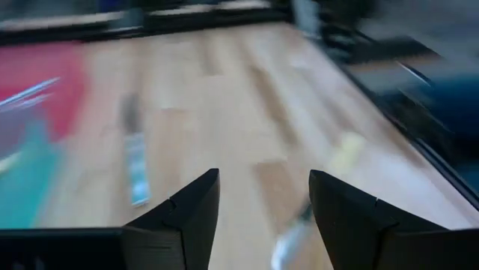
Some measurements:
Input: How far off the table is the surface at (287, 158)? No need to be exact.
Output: 0 cm
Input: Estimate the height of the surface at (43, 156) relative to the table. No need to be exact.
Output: 3 cm
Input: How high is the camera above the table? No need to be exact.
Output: 25 cm
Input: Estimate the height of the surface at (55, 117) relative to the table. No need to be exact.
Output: 3 cm
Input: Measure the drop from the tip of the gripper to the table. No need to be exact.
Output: 16 cm
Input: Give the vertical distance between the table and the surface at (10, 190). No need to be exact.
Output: 5 cm
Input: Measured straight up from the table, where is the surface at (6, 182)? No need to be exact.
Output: 6 cm
